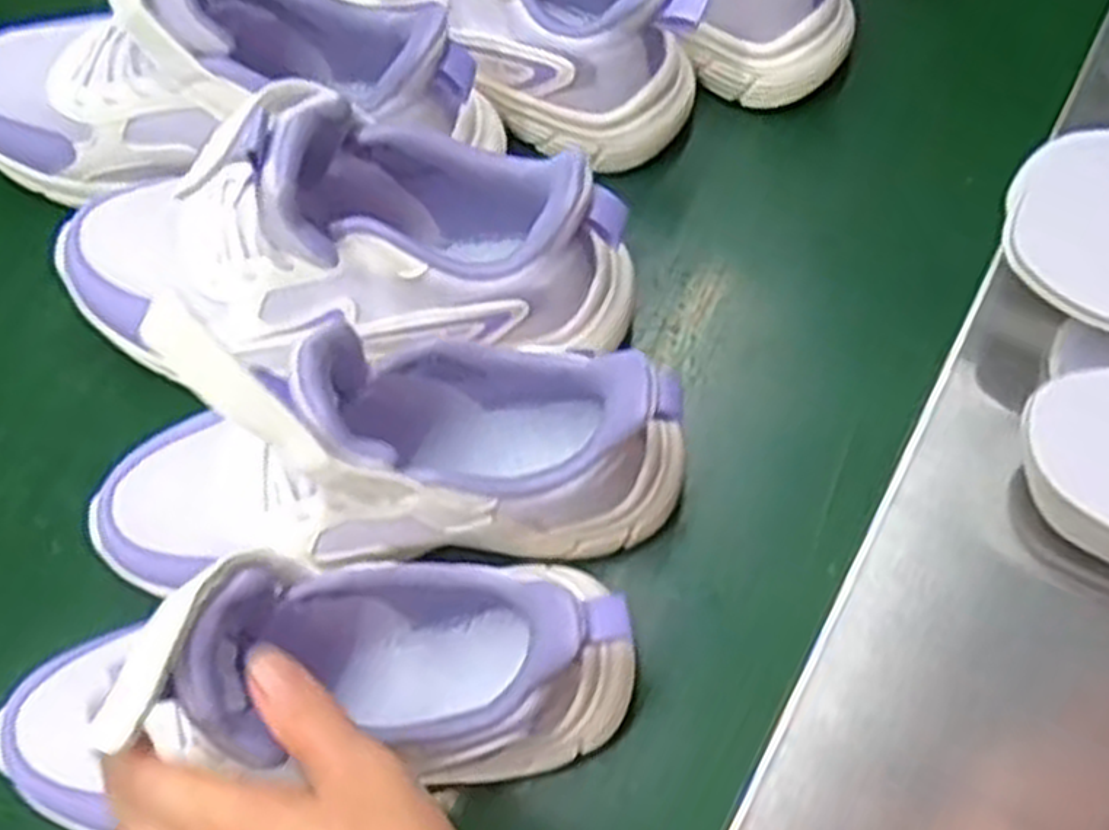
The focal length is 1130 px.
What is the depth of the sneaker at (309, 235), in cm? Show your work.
Opposite edges: (54, 250), (626, 209)
Real span parallel to the image plane ~ 23.7 cm
Span in pixels = sqrt((626 - 54)**2 + (250 - 209)**2) = 573 px
Distance = focal length * real span / span in pixels = 1130 * 23.7 / 573 = 46.7 cm
